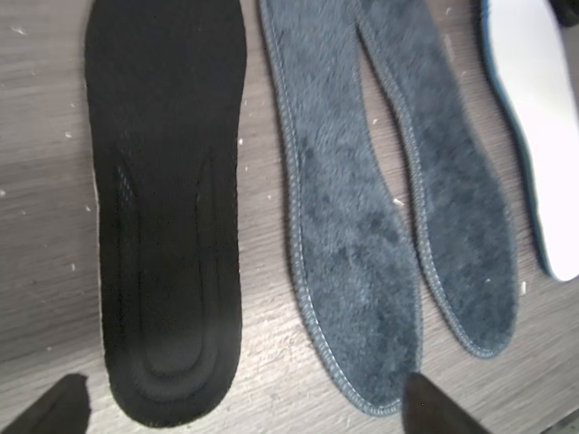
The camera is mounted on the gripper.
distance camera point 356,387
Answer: 205 millimetres
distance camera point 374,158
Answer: 219 millimetres
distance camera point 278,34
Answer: 190 millimetres
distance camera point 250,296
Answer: 182 millimetres
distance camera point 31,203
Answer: 133 millimetres
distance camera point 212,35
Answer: 169 millimetres
